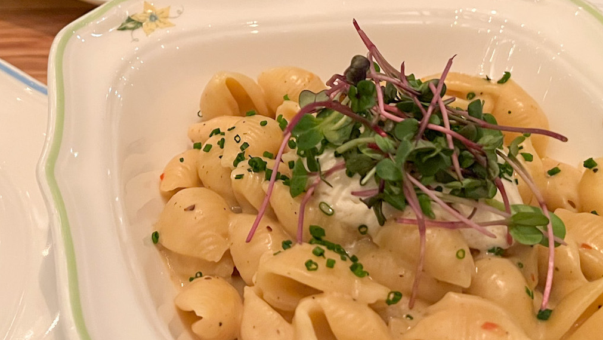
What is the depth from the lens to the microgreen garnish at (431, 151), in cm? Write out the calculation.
Edge pixels: (280, 140), (564, 227)
True size parallel to the image plane: about 10.3 cm
Apparent size = sqrt((564 - 280)^2 + (227 - 140)^2) = 297 px
Focal length: about 910 px
Depth = focal length * true size / apparent size = 910 * 10.3 / 297 = 31.6 cm
